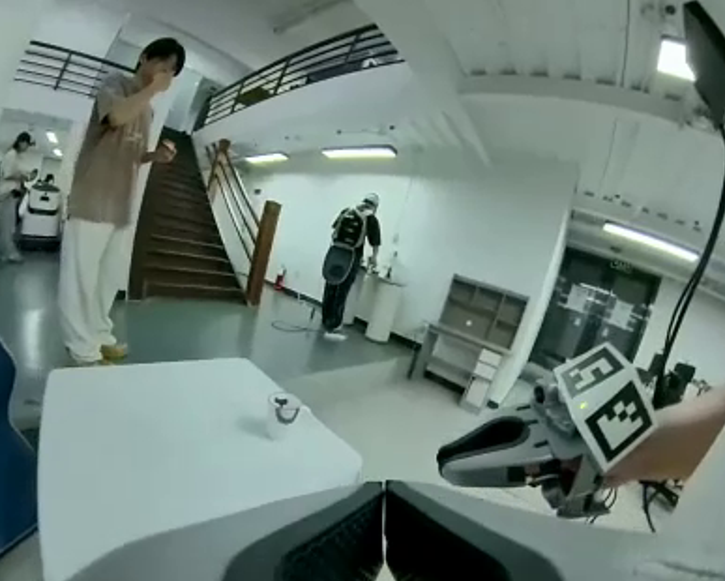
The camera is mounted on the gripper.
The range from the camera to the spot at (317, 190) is 468 cm.
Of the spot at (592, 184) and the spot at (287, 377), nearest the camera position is the spot at (287, 377).
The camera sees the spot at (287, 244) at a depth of 491 cm.
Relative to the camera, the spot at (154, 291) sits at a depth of 275 cm.
